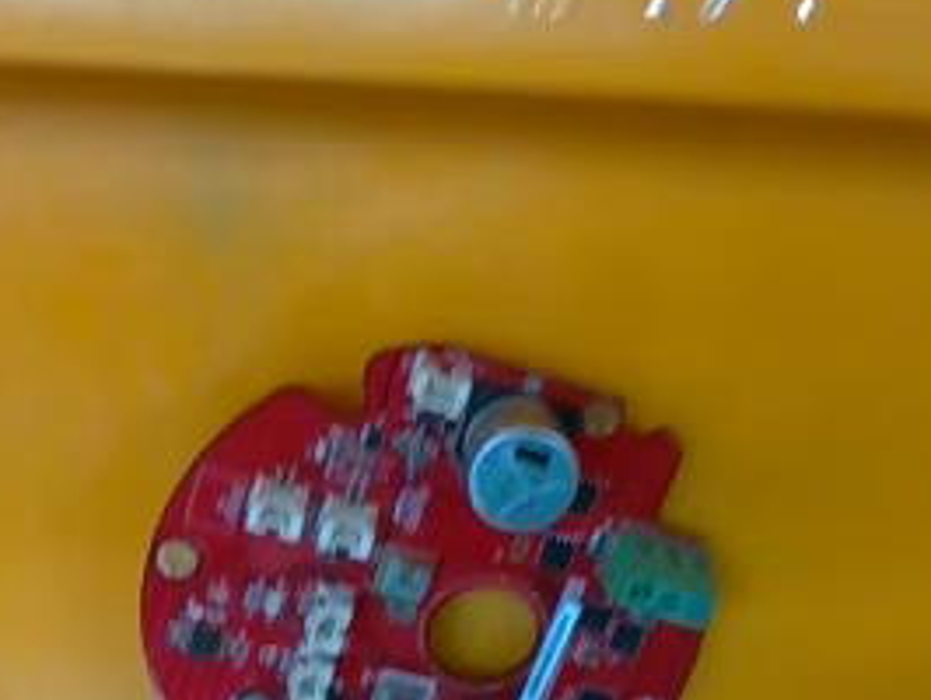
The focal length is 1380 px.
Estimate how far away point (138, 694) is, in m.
0.241
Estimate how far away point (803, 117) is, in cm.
20.6
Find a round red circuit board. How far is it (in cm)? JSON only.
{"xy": [302, 586], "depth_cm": 21.9}
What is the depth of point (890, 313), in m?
0.219
